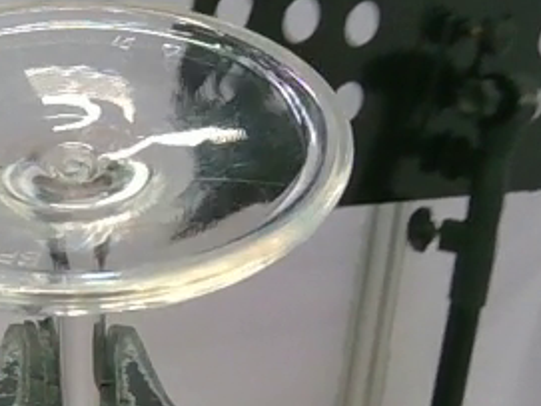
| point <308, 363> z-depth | 89.2 cm |
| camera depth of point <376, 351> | 90.6 cm |
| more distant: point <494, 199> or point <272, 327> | point <272, 327> |
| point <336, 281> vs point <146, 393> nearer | point <146, 393> |
